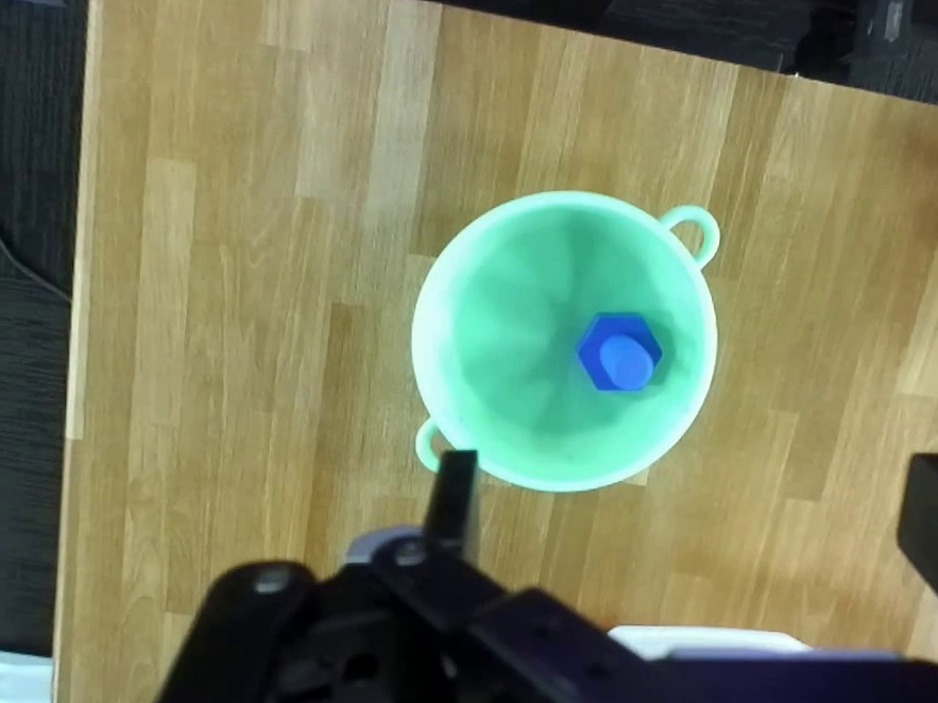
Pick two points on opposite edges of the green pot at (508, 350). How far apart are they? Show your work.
True size ≈ 15.7 cm
Edge pixels: (411, 338), (716, 344)
Size in pixels = √((716 − 411)² + (344 − 338)²) = 305 px
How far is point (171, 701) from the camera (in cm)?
8.6
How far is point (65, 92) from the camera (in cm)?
110.1
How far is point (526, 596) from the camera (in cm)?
9.8
